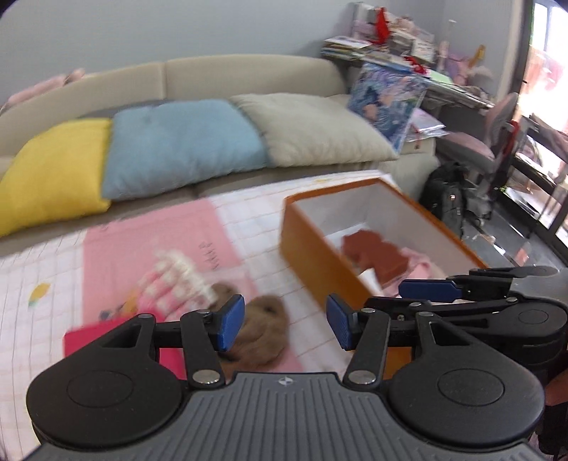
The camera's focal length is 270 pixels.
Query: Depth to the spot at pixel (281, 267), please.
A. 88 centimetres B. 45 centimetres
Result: B
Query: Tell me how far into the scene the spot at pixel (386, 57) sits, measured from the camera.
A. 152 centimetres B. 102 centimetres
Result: B
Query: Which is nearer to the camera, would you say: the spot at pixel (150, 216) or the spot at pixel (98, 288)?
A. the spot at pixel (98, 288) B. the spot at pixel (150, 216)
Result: A
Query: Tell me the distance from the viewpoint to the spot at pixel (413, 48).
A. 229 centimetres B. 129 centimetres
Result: B
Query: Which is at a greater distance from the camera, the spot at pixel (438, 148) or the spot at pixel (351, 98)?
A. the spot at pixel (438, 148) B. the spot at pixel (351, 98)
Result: A
